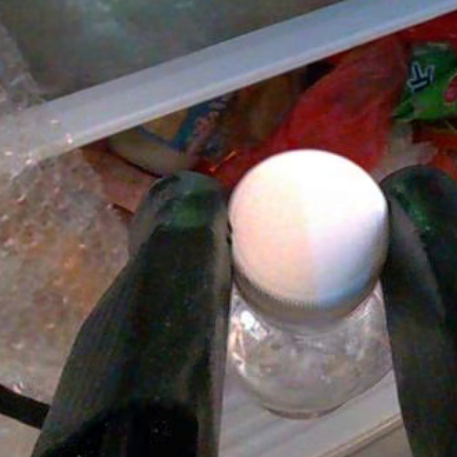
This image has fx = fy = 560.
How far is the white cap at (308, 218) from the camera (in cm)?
9.0
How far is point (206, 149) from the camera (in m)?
0.472
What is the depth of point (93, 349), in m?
0.063
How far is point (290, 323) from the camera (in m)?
0.089
